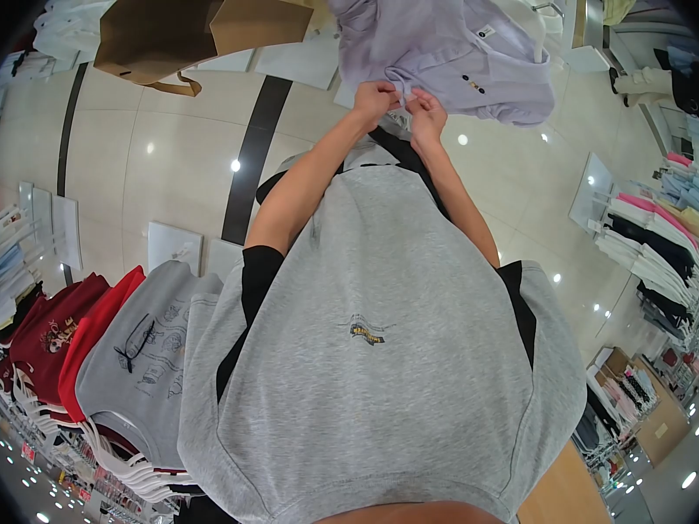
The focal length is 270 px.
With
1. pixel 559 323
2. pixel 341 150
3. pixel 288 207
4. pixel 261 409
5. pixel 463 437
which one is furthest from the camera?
pixel 341 150

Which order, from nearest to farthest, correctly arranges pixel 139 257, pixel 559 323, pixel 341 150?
pixel 559 323 < pixel 341 150 < pixel 139 257

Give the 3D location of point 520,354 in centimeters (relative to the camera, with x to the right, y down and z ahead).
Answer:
(15.1, 8.1, 19.2)

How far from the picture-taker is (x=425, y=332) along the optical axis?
209mm

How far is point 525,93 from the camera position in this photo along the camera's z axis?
12.12 inches

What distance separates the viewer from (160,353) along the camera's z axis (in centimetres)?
53.3

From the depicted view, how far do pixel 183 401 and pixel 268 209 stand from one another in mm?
258

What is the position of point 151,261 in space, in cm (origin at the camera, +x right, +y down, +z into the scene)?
(-127.2, -1.9, 137.5)

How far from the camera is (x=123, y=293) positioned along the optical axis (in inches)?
23.22

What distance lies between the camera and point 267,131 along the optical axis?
1209mm

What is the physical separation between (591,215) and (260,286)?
235.8 centimetres

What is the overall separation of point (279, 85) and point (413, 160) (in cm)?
107.0

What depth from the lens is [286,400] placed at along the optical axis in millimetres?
179

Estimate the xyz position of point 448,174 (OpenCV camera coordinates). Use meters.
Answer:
(0.170, -0.152, 0.423)

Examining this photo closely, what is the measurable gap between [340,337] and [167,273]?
829 millimetres

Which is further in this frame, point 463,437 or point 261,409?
point 261,409

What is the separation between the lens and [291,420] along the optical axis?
167 mm

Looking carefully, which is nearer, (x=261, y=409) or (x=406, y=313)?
(x=261, y=409)

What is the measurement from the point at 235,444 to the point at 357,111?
0.462 metres

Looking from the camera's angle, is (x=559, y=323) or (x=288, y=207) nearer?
(x=559, y=323)

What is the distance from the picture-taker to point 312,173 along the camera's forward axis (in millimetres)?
372

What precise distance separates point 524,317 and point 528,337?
0.026 m

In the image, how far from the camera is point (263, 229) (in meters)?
0.340
